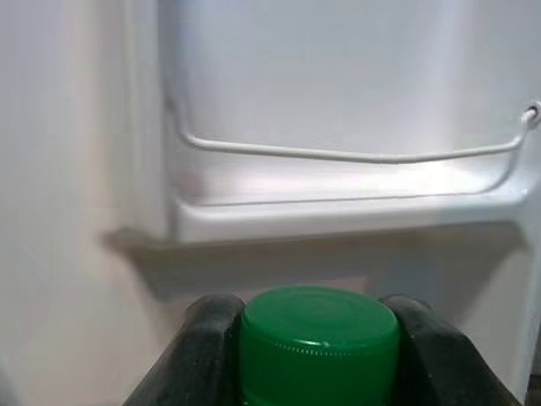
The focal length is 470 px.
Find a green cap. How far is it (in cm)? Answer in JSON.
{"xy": [318, 346], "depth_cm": 7.1}
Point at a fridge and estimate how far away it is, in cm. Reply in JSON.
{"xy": [174, 193], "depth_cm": 20.0}
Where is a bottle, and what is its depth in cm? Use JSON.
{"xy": [293, 355], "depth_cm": 7.1}
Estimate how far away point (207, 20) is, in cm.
18.9
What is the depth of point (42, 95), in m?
0.18
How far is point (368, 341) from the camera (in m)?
0.07
